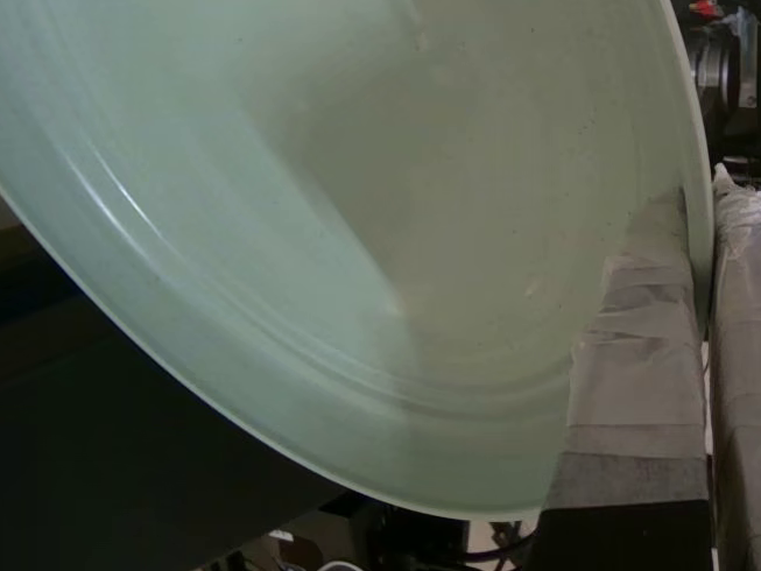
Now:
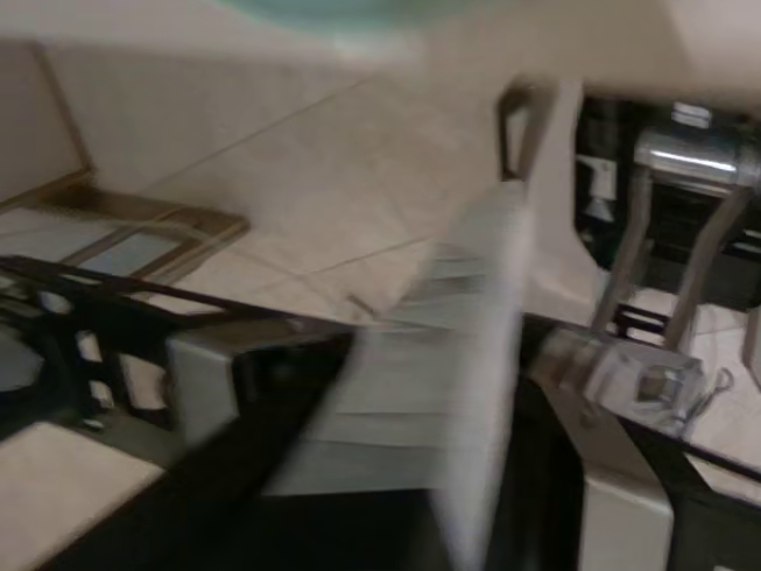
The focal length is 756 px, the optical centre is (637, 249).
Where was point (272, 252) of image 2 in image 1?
hidden
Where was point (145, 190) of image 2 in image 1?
hidden
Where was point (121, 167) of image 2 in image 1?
hidden
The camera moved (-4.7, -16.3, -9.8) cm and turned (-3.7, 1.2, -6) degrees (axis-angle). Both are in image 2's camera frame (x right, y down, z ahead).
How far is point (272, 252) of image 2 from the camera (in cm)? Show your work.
Match in image 1: hidden, so can't triangulate
Depth by eye: about 178.5 cm
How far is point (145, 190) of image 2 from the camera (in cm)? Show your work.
Match in image 1: hidden, so can't triangulate
Depth by eye: about 184.7 cm
